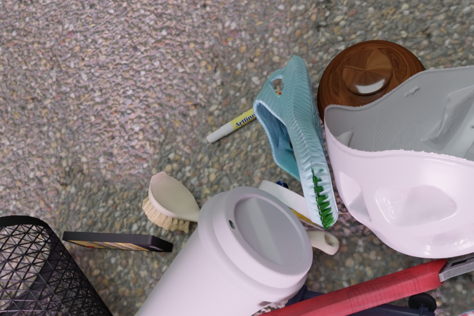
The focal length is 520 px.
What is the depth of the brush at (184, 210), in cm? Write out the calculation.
Edge pixels: (142, 209), (335, 237)
True span across the view ≈ 24.1 cm
Span in pixels = √((335 - 142)² + (237 - 209)²) = 195 px
Depth = focal length · true span / span in pixels = 520 · 24.1 / 195 = 64.3 cm
